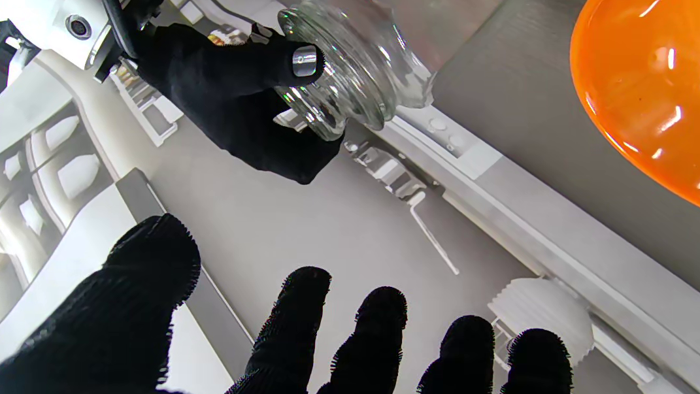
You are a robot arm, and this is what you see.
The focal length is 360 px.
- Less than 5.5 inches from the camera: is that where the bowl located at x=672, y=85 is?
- no
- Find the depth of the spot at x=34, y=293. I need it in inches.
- approx. 24.5 inches
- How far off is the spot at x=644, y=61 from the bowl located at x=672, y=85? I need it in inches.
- approx. 0.9 inches
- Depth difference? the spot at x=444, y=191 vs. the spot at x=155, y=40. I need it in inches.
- approx. 11.4 inches
